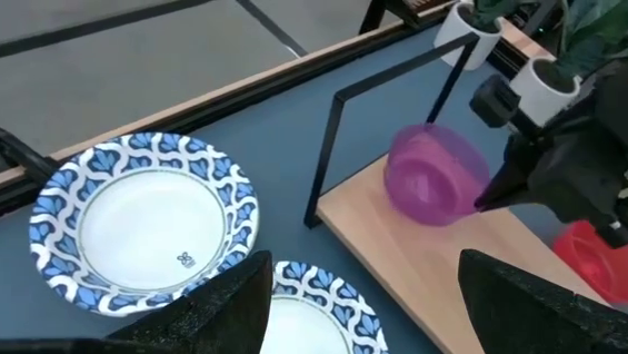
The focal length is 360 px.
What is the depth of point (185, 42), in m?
1.729
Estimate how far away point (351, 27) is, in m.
2.173
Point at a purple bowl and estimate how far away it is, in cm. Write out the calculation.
Position in the image: (430, 176)
Opposite edges: (388, 154), (477, 196)
Size in the image = √((477 - 388)² + (196 - 154)²) = 98 px
Physical size ≈ 10.3 cm
Depth = focal length × physical size / size in the image = 360 × 10.3 / 98 = 37.8 cm
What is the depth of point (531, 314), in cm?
7.3
